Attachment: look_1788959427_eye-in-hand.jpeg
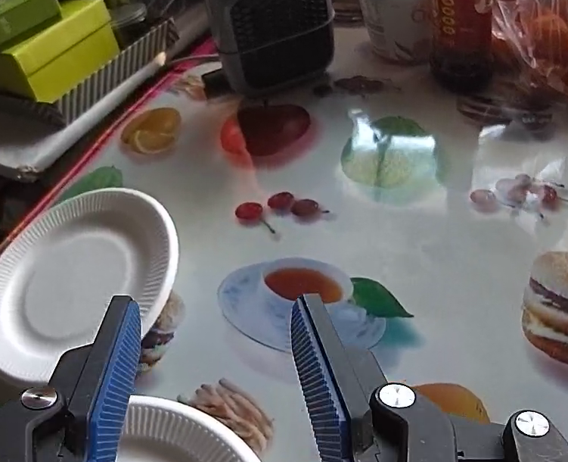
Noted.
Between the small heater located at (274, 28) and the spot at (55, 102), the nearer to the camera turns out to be the small heater located at (274, 28).
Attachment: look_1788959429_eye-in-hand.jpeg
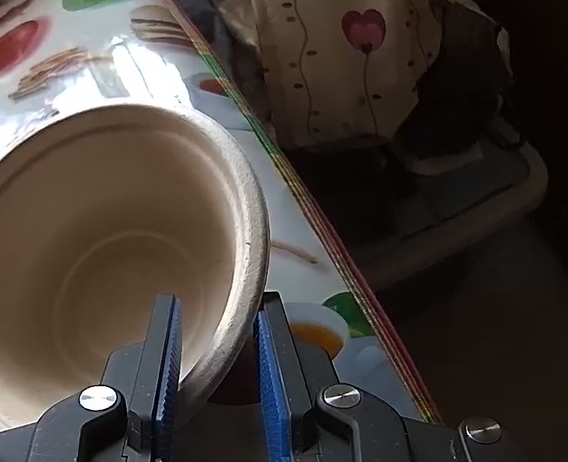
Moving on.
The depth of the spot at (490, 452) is 7.0 centimeters.
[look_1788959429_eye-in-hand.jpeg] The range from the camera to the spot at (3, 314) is 15.6 centimeters.
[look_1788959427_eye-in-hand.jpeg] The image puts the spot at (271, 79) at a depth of 43.3 centimeters.
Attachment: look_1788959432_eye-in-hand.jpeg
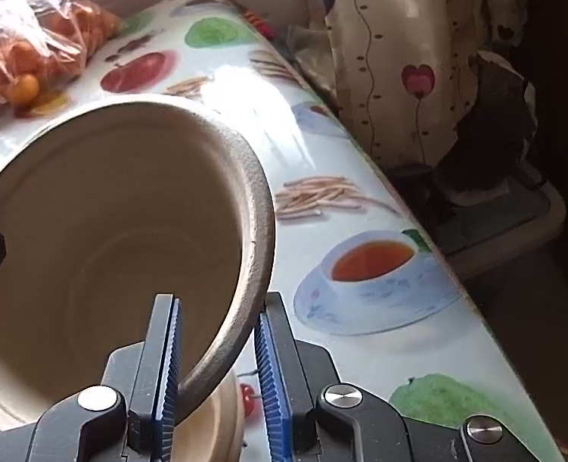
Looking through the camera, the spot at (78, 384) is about 15.8 centimeters away.
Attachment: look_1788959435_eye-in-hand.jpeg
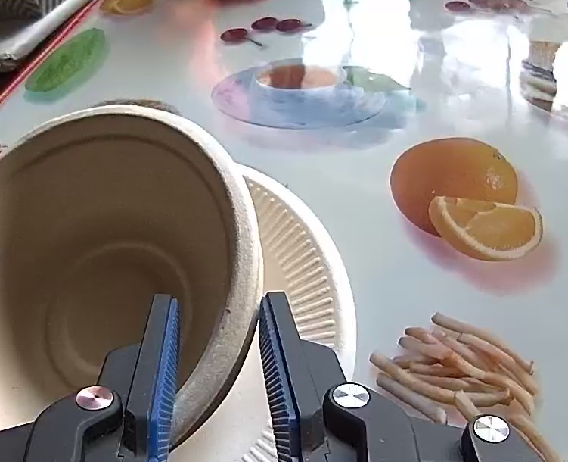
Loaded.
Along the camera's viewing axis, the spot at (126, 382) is 8.5 centimeters out.
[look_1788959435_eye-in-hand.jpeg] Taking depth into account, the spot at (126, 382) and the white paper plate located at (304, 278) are 9.4 centimeters apart.
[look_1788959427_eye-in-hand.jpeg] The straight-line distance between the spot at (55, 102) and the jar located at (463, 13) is 44.5 centimeters.
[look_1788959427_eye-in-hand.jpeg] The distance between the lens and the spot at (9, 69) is 48.5 centimeters.
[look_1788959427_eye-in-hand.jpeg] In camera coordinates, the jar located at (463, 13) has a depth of 35.3 centimeters.
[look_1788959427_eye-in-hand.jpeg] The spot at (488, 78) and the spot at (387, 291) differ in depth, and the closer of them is the spot at (387, 291).
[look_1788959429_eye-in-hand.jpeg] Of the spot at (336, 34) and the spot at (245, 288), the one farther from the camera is the spot at (336, 34).
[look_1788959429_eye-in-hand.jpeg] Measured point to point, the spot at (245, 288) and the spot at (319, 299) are 6.2 centimeters apart.
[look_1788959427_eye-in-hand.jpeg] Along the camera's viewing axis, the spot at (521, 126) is 35.9 centimeters out.
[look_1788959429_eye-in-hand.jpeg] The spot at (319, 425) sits 8.2 centimeters from the camera.
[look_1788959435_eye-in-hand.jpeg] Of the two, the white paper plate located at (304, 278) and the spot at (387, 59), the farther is the spot at (387, 59).
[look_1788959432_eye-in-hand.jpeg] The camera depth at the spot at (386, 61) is 52.5 centimeters.
